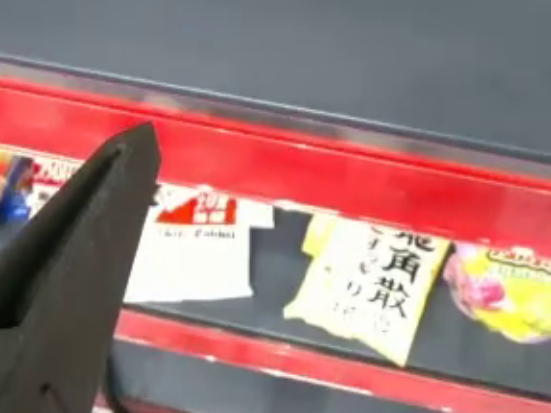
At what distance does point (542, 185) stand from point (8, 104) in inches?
9.36

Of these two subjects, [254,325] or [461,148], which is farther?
[254,325]

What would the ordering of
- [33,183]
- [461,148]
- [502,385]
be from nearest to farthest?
[461,148]
[502,385]
[33,183]

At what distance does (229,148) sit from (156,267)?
436 mm

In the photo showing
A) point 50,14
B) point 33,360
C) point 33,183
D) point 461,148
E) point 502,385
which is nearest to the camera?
point 33,360

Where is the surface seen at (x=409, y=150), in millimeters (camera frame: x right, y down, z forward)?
(55, -23, 256)

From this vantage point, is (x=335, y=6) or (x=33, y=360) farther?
(x=335, y=6)

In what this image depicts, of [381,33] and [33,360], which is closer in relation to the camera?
[33,360]

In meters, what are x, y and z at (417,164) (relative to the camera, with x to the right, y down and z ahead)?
(0.058, -0.017, 0.255)

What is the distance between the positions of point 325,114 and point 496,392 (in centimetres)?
45.4

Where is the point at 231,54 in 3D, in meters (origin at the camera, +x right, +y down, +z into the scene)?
(-0.020, -0.069, 0.289)

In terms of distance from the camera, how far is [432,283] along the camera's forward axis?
65.7 cm

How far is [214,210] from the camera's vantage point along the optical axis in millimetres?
689

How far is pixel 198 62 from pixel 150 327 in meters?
0.473

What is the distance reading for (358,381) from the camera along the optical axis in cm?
66.5

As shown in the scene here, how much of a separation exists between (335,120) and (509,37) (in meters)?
0.092

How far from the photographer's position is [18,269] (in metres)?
0.089

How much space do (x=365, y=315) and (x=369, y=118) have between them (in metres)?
0.406

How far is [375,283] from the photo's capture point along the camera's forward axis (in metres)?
0.645

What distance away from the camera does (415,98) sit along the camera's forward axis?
264 millimetres

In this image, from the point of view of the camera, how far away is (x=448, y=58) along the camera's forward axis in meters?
0.273

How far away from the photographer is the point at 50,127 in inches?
11.93

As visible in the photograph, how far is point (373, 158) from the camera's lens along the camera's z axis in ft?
0.847
